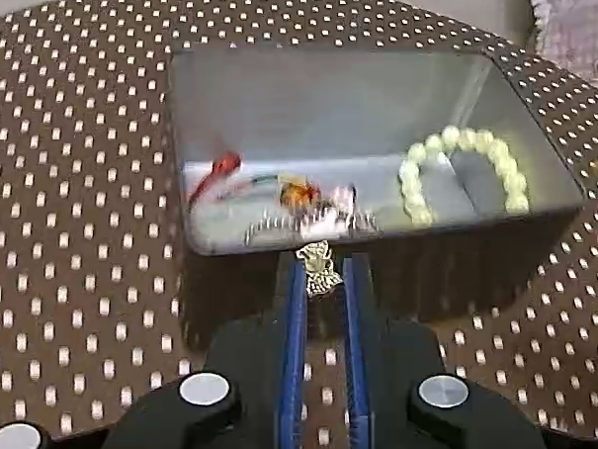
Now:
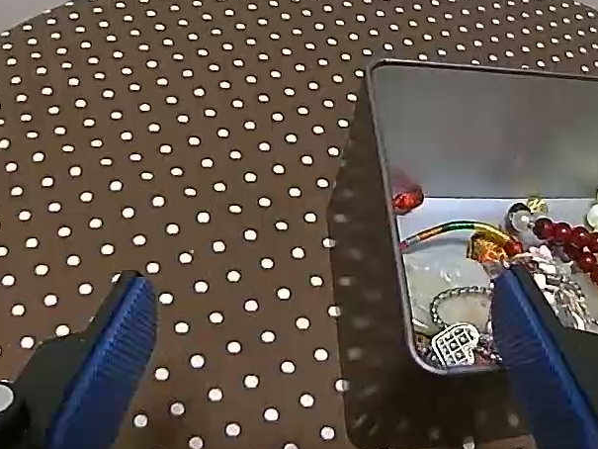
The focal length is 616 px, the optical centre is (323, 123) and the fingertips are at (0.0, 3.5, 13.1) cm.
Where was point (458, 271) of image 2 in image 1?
[266, 213]
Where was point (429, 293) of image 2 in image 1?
[240, 229]
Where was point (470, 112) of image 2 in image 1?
[257, 87]
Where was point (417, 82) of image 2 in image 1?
[210, 64]
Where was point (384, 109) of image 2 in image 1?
[180, 87]
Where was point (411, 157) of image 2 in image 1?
[222, 128]
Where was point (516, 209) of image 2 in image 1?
[325, 168]
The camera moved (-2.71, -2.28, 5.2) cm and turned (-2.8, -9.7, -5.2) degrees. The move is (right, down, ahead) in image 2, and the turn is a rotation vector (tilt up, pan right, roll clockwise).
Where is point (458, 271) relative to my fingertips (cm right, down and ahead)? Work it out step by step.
Match in image 1: (266, 213)
Lens distortion: small
Corrected for the turn = (266, 213) rotated by (2.8, 9.7, 5.2) degrees = (364, 181)
Parallax in x = 364 - 458 = -94 px
Pixels from centre = 364 - 323 = 41 px
Depth = (focal length * move right - pixels from centre * move ahead) / parallax = (616 * (-2.71) - 41 * 5.2) / (-94) = (-1669.36 - 213.2) / (-94) = -1882.56 / (-94) = 20.0 cm
Right of the camera: about 4.5 cm
Down from the camera: about 5.0 cm
From the fingertips = (right, down, depth) - fingertips = (4.5, 5.0, 20.0) - (0.0, 3.5, 13.1) = (4.5, 1.5, 6.9) cm
Between the fingers? no
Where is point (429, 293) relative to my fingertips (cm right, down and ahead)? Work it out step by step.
Match in image 1: (240, 229)
Lens distortion: small
Corrected for the turn = (240, 229) rotated by (2.8, 9.7, 5.2) degrees = (337, 194)
Parallax in y = 194 - 293 = -99 px
Pixels from centre = 194 - 123 = 71 px
Depth = (focal length * move down - pixels from centre * move ahead) / parallax = (616 * (-2.28) - 71 * 5.2) / (-99) = (-1404.48 - 369.2) / (-99) = -1773.68 / (-99) = 17.9 cm
Right of the camera: about 3.2 cm
Down from the camera: about 5.1 cm
From the fingertips = (right, down, depth) - fingertips = (3.2, 5.1, 17.9) - (0.0, 3.5, 13.1) = (3.2, 1.6, 4.8) cm
Between the fingers? no
